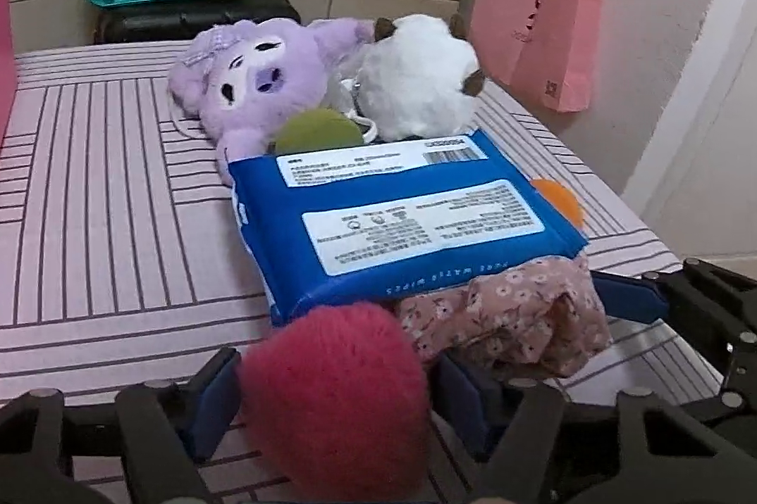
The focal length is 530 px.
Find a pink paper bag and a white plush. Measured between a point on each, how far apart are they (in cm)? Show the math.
Pink paper bag: pixel (541, 21), depth ≈ 86.9 cm
White plush: pixel (414, 77), depth ≈ 27.6 cm
Difference in the image plane ≈ 46.5 cm
Depth difference = 86.9 - 27.6 = 59.3 cm
Total distance = sqrt(difference in the image plane^2 + depth difference^2) = sqrt(46.5^2 + 59.3^2) = 75.4 cm
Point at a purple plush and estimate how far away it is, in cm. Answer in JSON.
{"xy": [253, 77], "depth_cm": 25.9}
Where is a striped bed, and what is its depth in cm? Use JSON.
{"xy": [97, 196], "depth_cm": 22.9}
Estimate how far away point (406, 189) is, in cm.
20.5
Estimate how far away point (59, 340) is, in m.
0.168
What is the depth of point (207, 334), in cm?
18.5
